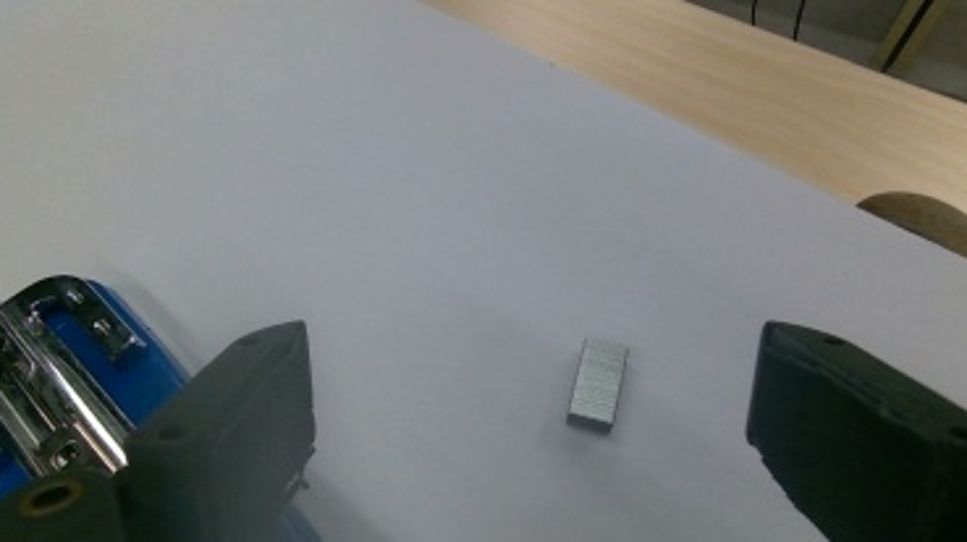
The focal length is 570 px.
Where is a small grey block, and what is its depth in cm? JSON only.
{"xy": [593, 407], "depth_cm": 15.6}
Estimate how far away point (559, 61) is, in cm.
27.5
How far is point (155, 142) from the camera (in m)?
0.234
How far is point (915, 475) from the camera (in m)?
0.066
